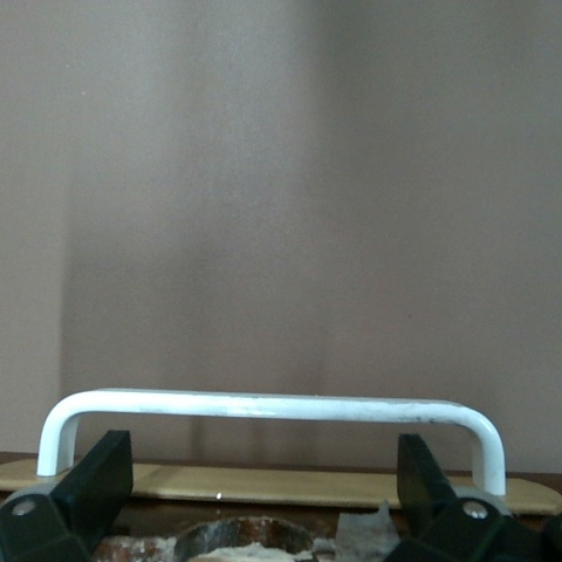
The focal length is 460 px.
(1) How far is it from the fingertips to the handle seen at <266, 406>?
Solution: 1.8 cm.
